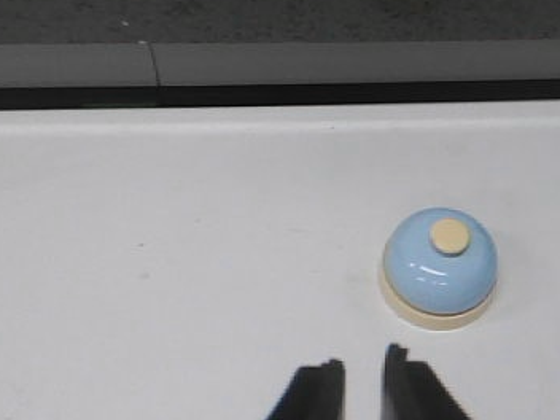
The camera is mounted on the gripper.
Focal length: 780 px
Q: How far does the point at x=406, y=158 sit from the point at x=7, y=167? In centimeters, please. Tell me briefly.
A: It's about 22.9cm.
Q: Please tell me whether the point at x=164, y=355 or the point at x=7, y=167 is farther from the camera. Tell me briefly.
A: The point at x=7, y=167 is farther.
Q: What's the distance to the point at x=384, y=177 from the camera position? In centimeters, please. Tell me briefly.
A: I'd say 45.5cm.
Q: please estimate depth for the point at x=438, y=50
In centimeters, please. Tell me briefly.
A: Roughly 45.3cm from the viewpoint.
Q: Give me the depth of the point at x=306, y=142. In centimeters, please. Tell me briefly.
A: Roughly 47.0cm.
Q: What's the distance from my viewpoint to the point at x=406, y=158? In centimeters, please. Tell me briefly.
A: 46.2cm.
